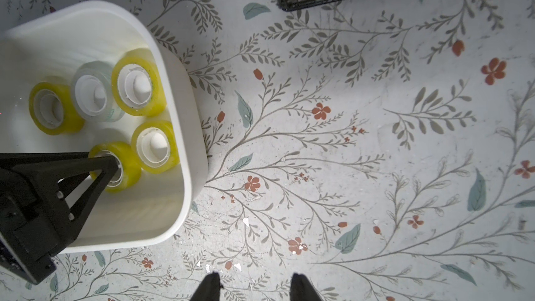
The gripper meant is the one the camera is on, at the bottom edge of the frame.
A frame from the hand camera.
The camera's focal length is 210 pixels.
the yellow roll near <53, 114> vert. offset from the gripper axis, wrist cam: up 1.2 in
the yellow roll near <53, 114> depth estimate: 9.0 in
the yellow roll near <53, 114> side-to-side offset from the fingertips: left 8.8 in
